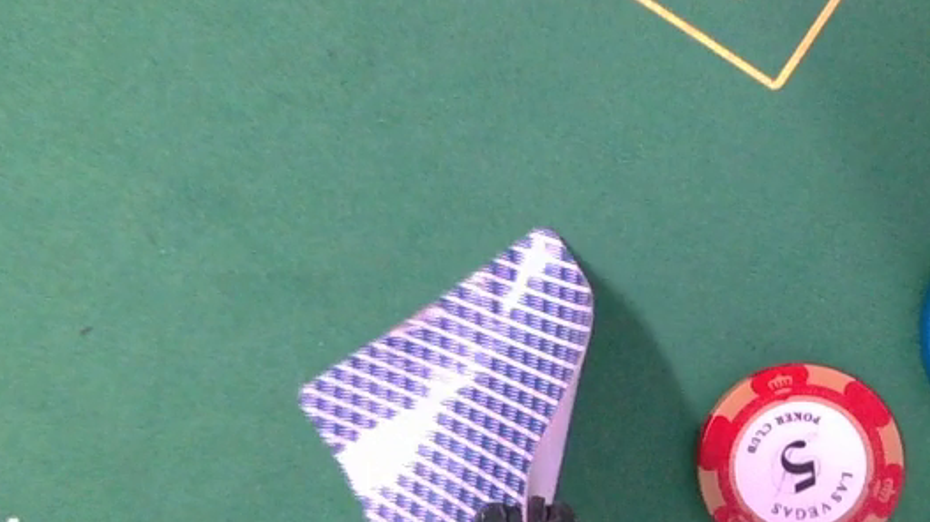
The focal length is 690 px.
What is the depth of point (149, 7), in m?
0.138
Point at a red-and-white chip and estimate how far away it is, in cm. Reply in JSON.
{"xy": [802, 459], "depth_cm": 13.3}
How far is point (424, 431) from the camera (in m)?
0.134
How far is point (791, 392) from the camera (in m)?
0.133
